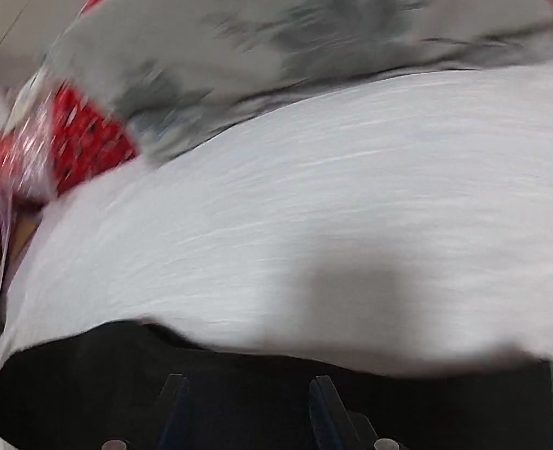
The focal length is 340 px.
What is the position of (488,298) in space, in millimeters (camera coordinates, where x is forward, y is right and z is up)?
(175, 132, -37)

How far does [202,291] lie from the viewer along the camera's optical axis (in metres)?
0.27

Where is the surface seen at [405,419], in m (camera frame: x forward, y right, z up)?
(0.139, 0.068, -0.093)

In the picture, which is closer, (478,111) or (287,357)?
(287,357)

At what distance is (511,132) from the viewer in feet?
0.78

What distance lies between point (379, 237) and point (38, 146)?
699 mm

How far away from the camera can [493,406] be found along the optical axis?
0.13 m

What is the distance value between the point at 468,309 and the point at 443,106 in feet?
0.69

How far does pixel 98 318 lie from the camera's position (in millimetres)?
320

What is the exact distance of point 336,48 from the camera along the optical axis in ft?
1.09

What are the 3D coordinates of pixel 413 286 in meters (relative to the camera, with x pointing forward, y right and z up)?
(0.202, 0.089, -0.036)

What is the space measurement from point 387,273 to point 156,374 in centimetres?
18.3

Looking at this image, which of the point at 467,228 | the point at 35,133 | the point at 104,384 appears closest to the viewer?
the point at 467,228

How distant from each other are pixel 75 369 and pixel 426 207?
339mm

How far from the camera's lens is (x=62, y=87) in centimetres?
53.4

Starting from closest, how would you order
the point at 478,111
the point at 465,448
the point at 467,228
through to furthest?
the point at 465,448, the point at 467,228, the point at 478,111

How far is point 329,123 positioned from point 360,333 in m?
0.23

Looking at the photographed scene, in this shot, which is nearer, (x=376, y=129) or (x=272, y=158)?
(x=376, y=129)

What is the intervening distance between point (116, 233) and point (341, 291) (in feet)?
1.05

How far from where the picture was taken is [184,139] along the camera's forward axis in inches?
17.82

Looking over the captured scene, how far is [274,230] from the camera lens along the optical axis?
279 millimetres

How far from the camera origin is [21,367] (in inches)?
11.43

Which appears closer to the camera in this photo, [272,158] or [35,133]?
[272,158]
